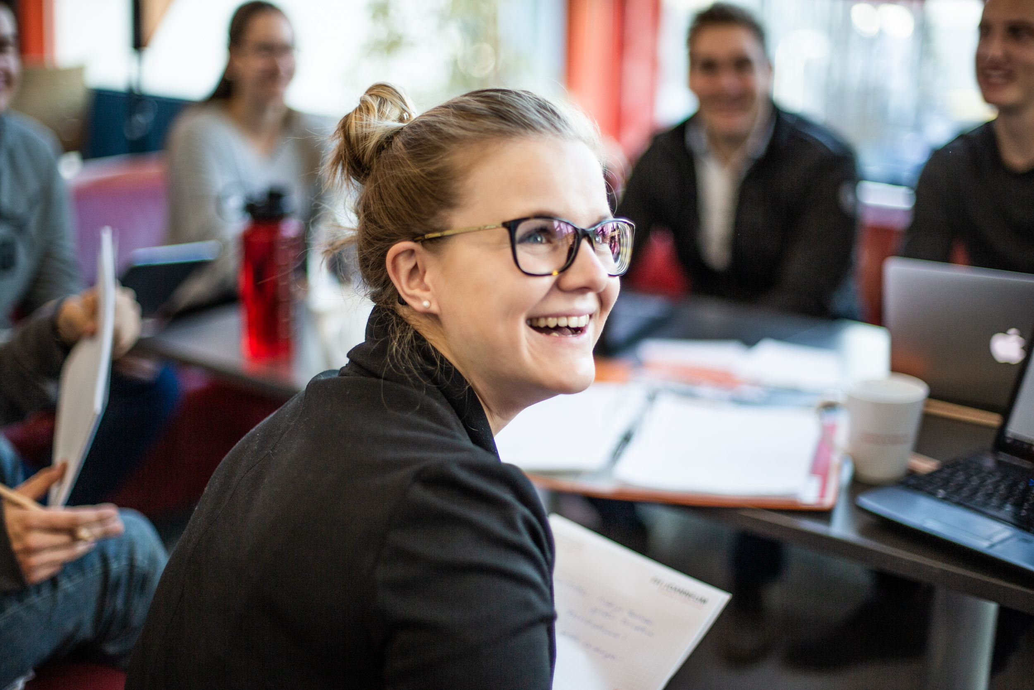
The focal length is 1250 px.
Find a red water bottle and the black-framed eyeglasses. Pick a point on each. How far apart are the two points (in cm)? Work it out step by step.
Red water bottle: pixel (268, 277), depth: about 156.7 cm
Black-framed eyeglasses: pixel (559, 243), depth: about 95.6 cm
Difference in the image plane: about 34.5 cm
Depth difference = 156.7 - 95.6 = 61.1 cm
Distance = sqrt(difference in the image plane^2 + depth difference^2) = sqrt(34.5^2 + 61.1^2) = 70.2 cm
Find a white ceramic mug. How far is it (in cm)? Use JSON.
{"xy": [884, 425], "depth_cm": 114.7}
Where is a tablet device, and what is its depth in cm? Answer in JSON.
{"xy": [164, 272], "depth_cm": 165.1}
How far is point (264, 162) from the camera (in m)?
2.235
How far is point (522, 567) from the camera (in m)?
0.833
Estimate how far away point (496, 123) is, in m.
0.951
